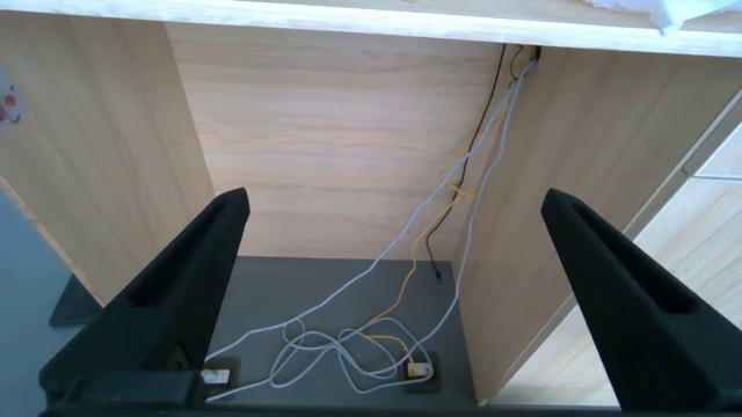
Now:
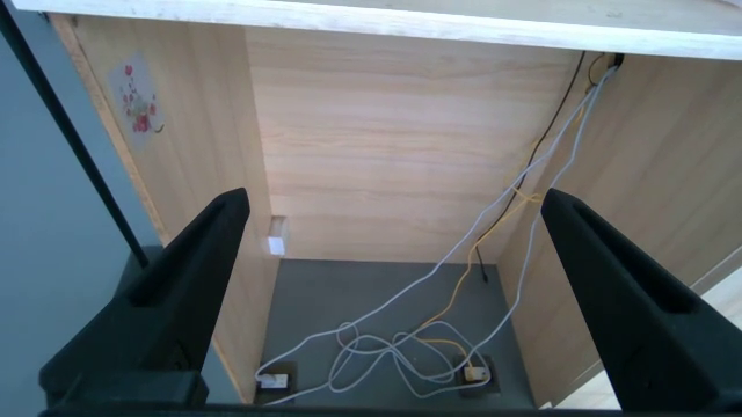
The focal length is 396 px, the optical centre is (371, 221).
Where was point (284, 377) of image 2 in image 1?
[226, 372]
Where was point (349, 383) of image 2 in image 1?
[290, 379]
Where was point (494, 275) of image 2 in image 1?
[448, 271]
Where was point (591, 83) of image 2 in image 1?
[513, 77]
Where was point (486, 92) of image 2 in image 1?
[414, 87]
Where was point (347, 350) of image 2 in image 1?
[291, 346]
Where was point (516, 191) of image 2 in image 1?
[453, 187]
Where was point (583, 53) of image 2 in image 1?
[504, 47]
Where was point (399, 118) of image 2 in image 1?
[331, 114]
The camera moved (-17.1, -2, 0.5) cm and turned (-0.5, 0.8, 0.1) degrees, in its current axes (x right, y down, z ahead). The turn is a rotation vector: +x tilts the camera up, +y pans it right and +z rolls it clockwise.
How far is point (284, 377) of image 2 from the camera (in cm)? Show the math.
Match in image 1: (226, 372)
Lens distortion: small
With the camera's turn undone = (226, 372) rotated by (0.5, -0.8, -0.1) degrees = (220, 369)
Disparity in x = 220 - 284 = -64 px
Pixels from centre = 220 - 371 = -151 px
Depth = (focal length * move right - pixels from centre * move ahead) / disparity = (396 * (-17.1) - (-151) * 0.5) / (-64) = (-6771.6 - (-75.5)) / (-64) = -6696.1 / (-64) = 104.6 cm
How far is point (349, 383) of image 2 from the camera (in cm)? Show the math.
Match in image 1: (290, 379)
Lens distortion: small
With the camera's turn undone = (290, 379) rotated by (0.5, -0.8, -0.1) degrees = (285, 376)
Disparity in x = 285 - 349 = -64 px
Pixels from centre = 285 - 371 = -86 px
Depth = (focal length * move right - pixels from centre * move ahead) / disparity = (396 * (-17.1) - (-86) * 0.5) / (-64) = (-6771.6 - (-43)) / (-64) = -6728.6 / (-64) = 105.1 cm
